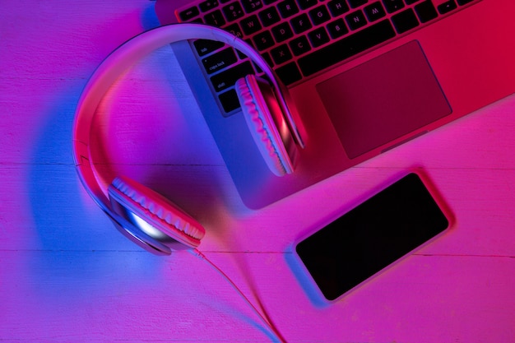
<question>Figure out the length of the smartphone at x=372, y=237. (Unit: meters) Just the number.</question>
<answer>0.140</answer>
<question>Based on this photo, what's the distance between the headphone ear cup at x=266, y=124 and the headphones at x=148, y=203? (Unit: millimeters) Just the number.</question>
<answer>116</answer>
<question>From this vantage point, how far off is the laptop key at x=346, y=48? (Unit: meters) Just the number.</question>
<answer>0.522</answer>
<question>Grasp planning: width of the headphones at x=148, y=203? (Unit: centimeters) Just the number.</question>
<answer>18.1</answer>
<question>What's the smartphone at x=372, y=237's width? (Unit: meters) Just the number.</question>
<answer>0.064</answer>
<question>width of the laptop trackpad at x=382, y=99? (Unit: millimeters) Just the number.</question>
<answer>104</answer>
